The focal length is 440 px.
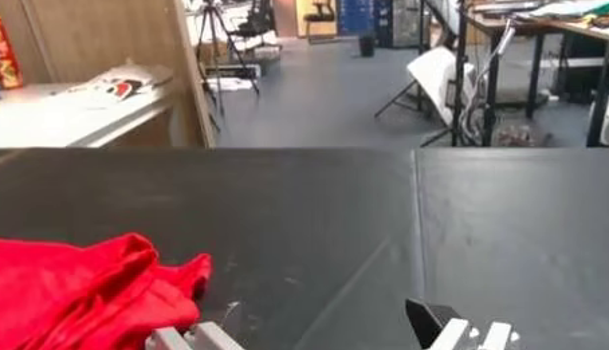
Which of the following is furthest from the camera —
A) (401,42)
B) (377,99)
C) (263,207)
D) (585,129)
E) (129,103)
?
(401,42)

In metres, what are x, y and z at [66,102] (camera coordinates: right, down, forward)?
(-0.576, -0.174, 1.080)

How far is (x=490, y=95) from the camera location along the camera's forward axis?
2.10 metres

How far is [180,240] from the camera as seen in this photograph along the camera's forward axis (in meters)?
0.45

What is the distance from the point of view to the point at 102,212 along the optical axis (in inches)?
20.63

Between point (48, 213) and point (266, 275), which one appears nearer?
point (266, 275)

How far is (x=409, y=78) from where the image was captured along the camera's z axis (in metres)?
4.34

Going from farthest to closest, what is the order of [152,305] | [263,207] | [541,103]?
[541,103] > [263,207] > [152,305]

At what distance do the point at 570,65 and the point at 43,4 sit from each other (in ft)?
11.43

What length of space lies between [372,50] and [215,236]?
568.3 cm

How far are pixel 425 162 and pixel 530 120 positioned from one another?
111.99 inches

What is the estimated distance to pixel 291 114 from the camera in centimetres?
369.4

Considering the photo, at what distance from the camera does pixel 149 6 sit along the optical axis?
1.45m

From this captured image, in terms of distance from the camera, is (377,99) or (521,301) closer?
(521,301)

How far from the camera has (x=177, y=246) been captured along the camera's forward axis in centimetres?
44.1

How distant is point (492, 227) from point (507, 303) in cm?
10.9

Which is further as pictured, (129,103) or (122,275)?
(129,103)

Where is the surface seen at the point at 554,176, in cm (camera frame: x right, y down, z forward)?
(28.3, 0.2, 49.8)

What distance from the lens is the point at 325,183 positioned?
1.768 ft

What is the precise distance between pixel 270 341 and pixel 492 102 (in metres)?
2.06

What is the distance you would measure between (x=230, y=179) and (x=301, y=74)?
4.58m

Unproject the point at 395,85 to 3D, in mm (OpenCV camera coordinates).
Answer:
(852, -838, 4226)

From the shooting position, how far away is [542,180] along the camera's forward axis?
0.49 m
